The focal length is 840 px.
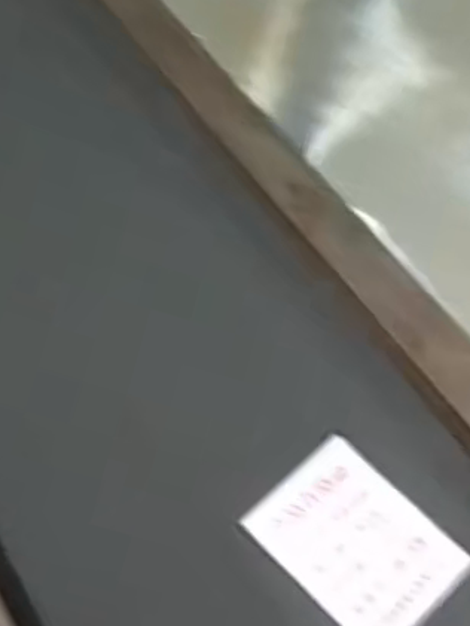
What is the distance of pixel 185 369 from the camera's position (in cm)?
63.7

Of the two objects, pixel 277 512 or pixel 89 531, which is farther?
pixel 89 531

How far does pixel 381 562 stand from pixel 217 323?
0.25 meters

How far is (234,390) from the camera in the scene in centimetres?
64.8

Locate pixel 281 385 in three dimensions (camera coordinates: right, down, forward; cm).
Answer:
(3.7, 5.8, 65.5)

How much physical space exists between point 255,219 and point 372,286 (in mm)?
155

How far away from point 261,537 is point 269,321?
0.760 feet

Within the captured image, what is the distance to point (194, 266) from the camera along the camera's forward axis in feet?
2.09

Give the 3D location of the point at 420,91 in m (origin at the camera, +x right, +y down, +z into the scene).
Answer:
(0.154, -0.183, 0.698)

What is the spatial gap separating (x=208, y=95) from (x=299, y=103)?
0.12 m

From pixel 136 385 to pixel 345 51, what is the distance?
1.111 feet

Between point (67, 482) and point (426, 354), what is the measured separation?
0.891 ft

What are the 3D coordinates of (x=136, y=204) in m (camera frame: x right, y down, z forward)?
(-0.070, -0.077, 0.619)

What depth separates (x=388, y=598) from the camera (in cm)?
42.9

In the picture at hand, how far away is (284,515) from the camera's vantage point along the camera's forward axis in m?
0.46

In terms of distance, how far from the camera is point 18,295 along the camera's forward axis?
0.59 metres

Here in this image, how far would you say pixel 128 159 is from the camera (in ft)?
2.01

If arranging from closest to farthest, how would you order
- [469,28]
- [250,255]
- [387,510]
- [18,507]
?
[387,510]
[18,507]
[250,255]
[469,28]

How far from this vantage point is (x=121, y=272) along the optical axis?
619 millimetres

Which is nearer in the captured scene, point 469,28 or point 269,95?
point 269,95

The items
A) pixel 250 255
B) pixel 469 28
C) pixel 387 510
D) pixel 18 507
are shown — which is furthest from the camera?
pixel 469 28

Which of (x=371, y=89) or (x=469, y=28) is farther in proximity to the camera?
(x=469, y=28)

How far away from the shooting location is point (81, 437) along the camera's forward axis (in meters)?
0.60
